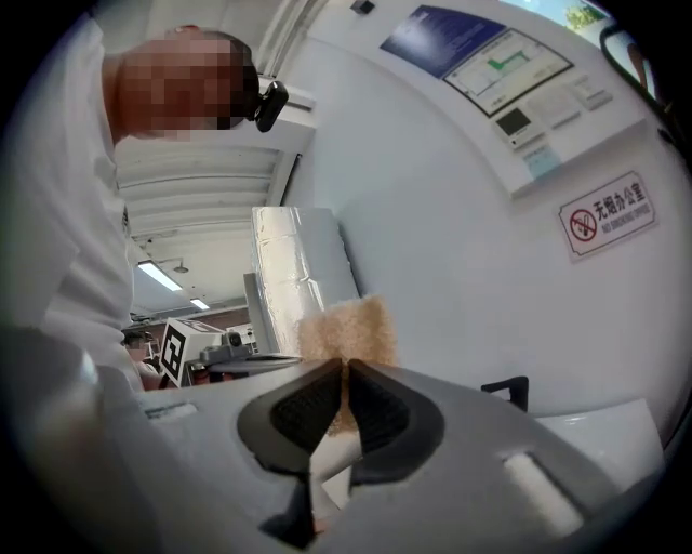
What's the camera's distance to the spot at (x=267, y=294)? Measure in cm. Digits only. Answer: 50.5
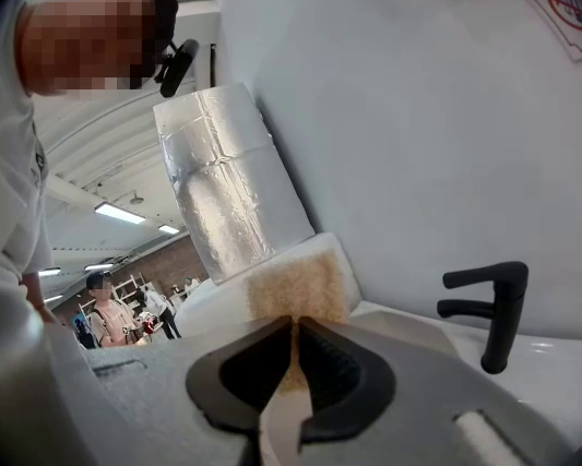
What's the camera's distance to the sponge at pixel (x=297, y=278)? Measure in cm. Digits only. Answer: 11.5
